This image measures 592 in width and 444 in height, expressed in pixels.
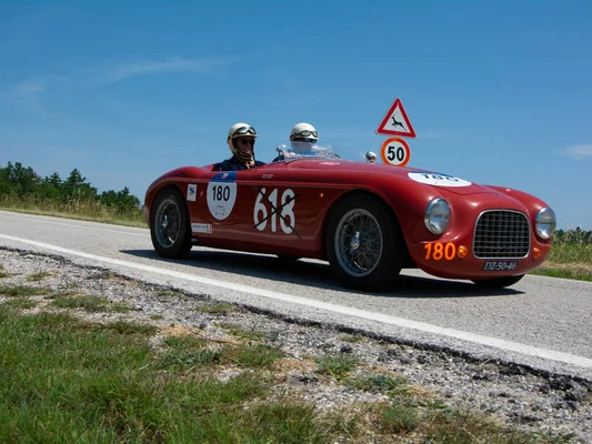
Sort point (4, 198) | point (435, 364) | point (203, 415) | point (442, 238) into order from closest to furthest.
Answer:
point (203, 415) < point (435, 364) < point (442, 238) < point (4, 198)

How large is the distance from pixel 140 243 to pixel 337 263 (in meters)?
4.45

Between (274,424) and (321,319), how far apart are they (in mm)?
1888

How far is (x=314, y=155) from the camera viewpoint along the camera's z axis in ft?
23.3

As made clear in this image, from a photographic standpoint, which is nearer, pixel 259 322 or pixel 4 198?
pixel 259 322

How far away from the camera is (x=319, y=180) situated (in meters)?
5.92

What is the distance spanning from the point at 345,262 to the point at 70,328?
271cm

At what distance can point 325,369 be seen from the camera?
2913 mm

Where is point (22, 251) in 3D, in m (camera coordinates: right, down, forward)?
(-2.78, 0.30, 7.07)

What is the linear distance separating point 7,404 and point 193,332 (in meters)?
1.39

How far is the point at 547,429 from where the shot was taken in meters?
2.31

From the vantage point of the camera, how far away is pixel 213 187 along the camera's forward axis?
707 cm

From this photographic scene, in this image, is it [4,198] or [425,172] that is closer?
[425,172]

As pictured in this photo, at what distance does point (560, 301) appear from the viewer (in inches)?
215

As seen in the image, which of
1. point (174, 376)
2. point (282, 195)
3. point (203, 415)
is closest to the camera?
point (203, 415)

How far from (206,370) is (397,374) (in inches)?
31.2

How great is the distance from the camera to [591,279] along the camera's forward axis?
7.63m

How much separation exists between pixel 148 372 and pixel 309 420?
0.75 meters

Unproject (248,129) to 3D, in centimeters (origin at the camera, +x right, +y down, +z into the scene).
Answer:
(-52, -100, 756)

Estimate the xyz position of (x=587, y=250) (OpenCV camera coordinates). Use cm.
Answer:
(430, 42, 1037)

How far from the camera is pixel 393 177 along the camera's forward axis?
5444 mm

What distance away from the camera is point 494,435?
2.14 m

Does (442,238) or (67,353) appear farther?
(442,238)
